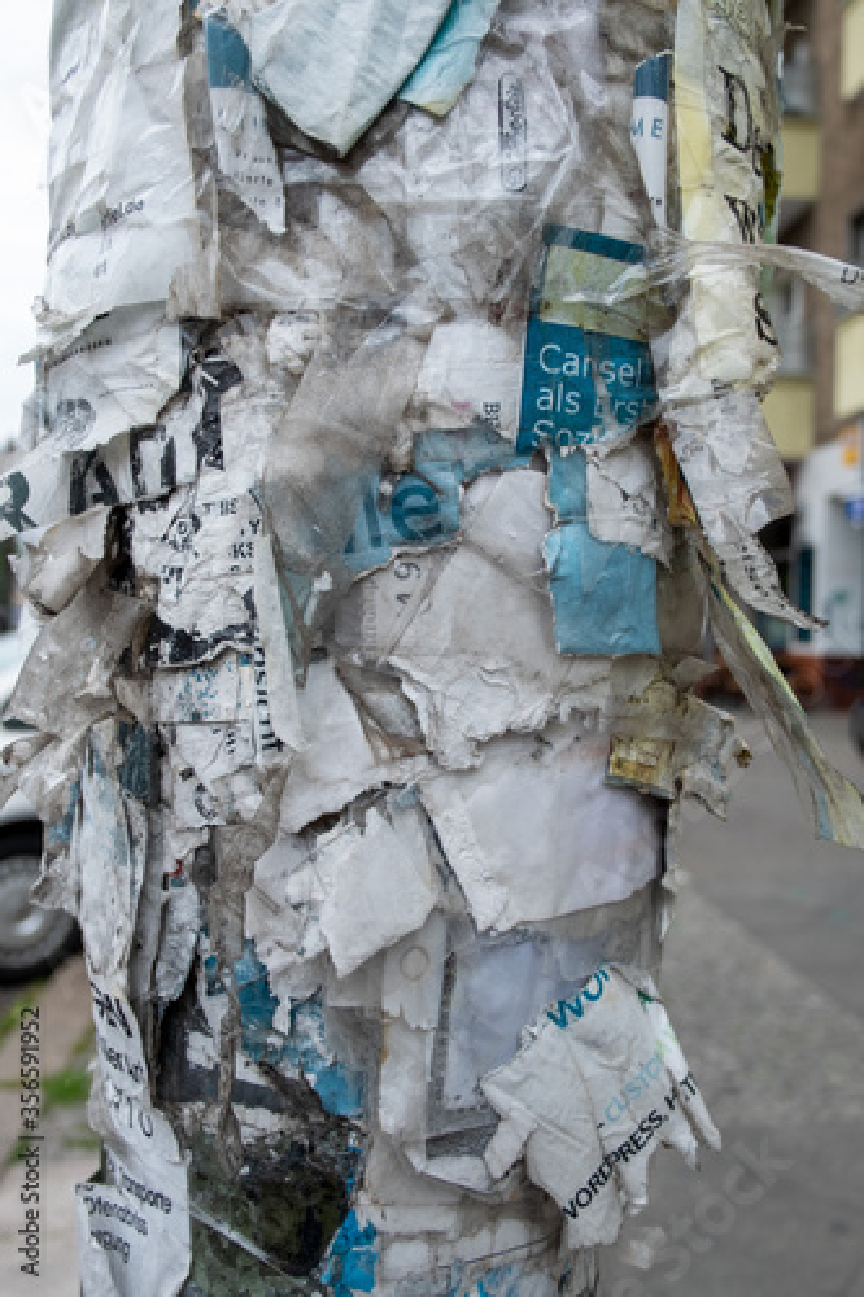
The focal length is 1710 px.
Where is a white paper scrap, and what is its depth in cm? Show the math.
Location: (598, 1103)
Opposite edges: (569, 1243), (626, 971)
Size in pixels = √((626 − 569)² + (1243 − 971)²) = 278 px
True size ≈ 10.3 cm
Depth = focal length × true size ÷ size in pixels = 1710 × 10.3 ÷ 278 = 63.4 cm
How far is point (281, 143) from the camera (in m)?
0.61
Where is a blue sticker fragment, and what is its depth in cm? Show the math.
Location: (585, 346)
Opposite edges: (579, 444), (590, 234)
Size in pixels = √((590 − 579)² + (444 − 234)²) = 210 px
True size ≈ 7.7 cm
Depth = focal length × true size ÷ size in pixels = 1710 × 7.7 ÷ 210 = 62.7 cm
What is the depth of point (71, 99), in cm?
66.3
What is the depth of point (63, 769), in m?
0.69
